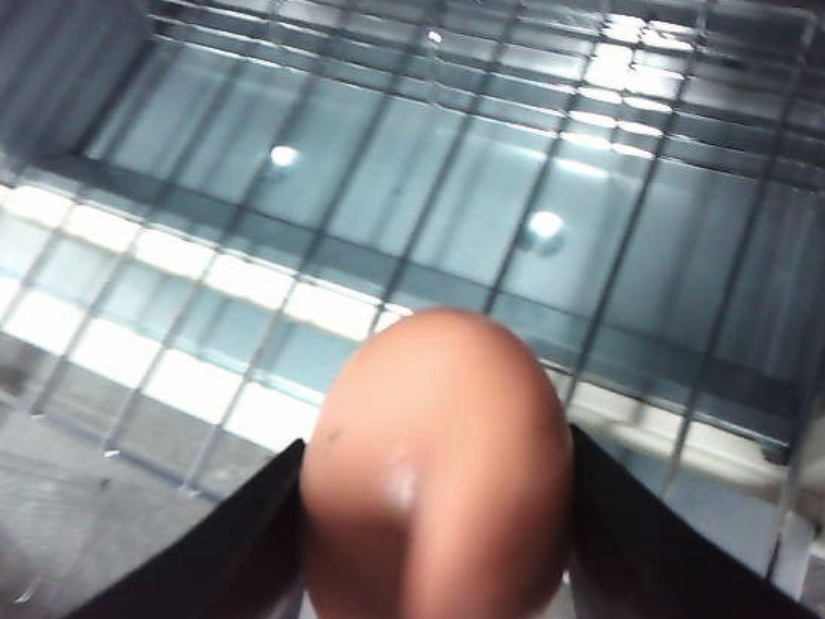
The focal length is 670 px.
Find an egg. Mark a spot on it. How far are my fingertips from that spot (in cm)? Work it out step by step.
Where the fingertips would meet: at (437, 453), depth: about 12.3 cm
Egg: at (436, 469), depth: about 8.9 cm
Forward = object depth - fingertip depth = 8.9 - 12.3 = -3.4 cm
Right of the fingertips: about 0.0 cm
Down from the fingertips: about -0.6 cm
Total distance = sqrt(forward^2 + right^2 + down^2) = sqrt((-3.4)^2 + 0.0^2 + (-0.6)^2) = 3.5 cm
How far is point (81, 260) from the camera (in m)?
0.243
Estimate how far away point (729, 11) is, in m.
0.214
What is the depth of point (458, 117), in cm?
24.2
